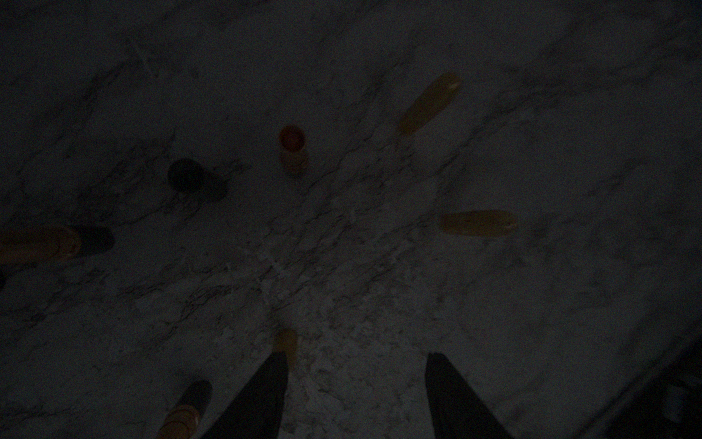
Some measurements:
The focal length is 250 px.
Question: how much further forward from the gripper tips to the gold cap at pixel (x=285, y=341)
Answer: 66 mm

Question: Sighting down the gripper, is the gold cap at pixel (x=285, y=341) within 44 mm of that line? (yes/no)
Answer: No

